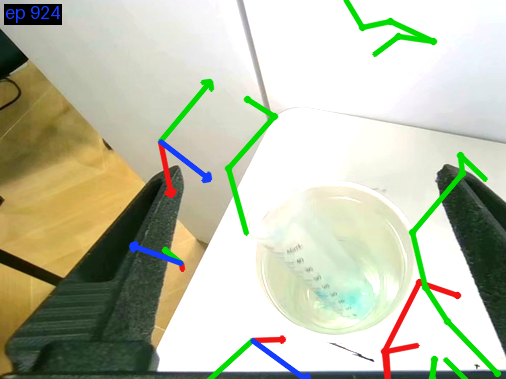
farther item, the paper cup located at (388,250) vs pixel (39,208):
pixel (39,208)
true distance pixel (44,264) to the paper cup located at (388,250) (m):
1.46
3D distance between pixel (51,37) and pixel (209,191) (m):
0.38
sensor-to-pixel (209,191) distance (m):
0.75
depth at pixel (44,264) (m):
1.34
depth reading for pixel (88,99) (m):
0.62
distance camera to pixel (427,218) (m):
0.26
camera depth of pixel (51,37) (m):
0.49
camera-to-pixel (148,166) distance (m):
0.79
